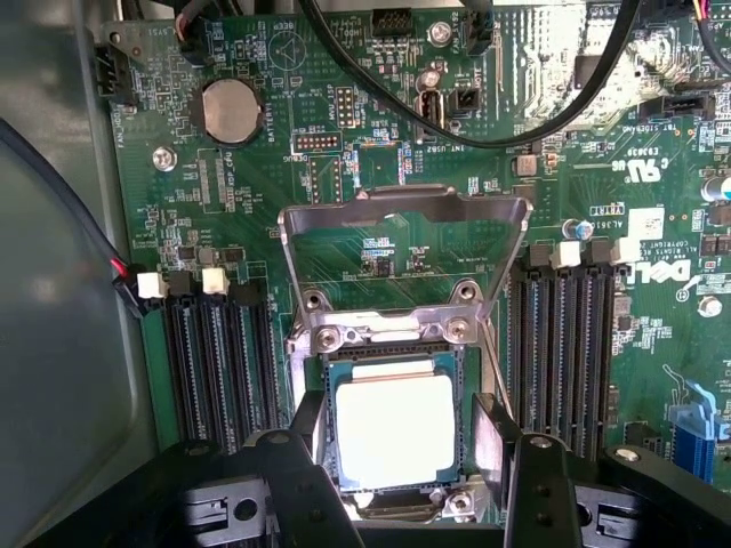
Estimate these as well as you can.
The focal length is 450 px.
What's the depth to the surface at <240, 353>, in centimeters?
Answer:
About 16.2 centimeters.
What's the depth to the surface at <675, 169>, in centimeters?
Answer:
About 15.9 centimeters.
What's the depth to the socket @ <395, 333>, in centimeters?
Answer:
About 15.7 centimeters.
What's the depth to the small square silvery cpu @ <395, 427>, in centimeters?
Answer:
About 16.2 centimeters.
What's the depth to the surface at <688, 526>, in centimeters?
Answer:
About 7.7 centimeters.
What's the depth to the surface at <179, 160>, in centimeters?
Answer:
About 15.2 centimeters.
